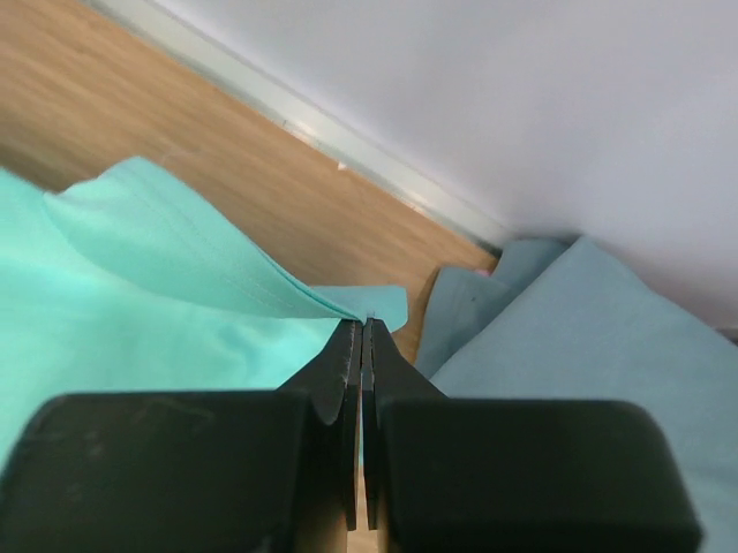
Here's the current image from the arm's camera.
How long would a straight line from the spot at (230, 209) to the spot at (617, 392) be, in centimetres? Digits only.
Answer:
28.4
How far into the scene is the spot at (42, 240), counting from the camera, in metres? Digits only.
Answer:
0.238
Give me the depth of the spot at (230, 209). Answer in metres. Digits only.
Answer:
0.320
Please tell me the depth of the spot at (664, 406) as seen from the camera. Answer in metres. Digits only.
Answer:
0.279
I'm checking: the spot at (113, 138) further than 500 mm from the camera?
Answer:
no
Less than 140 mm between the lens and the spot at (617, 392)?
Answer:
no
